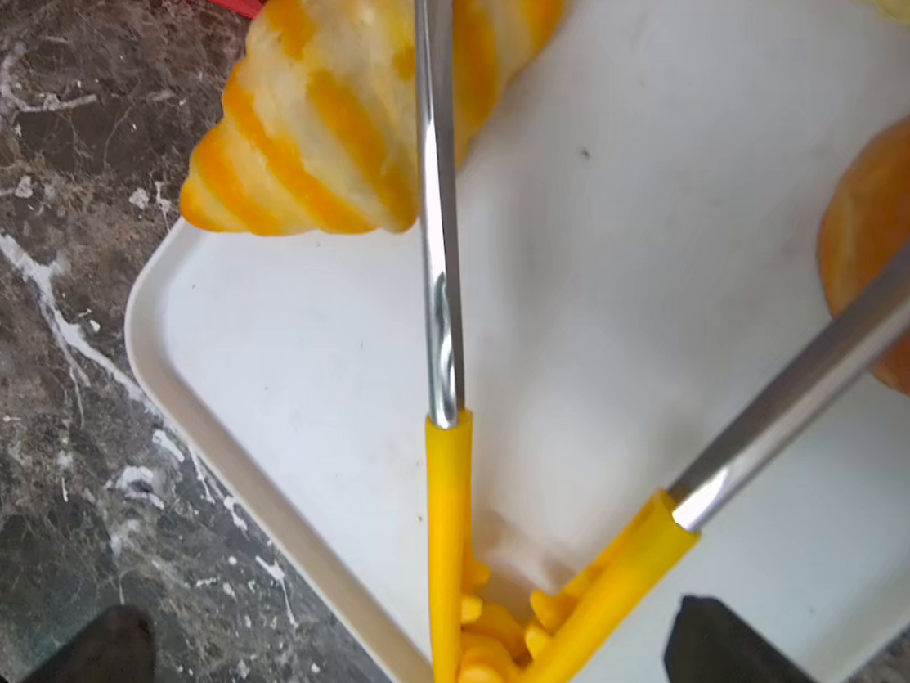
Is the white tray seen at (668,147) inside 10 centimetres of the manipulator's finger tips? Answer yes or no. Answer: No
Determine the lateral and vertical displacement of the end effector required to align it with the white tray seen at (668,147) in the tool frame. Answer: Right: 8.8 centimetres / up: 5.2 centimetres
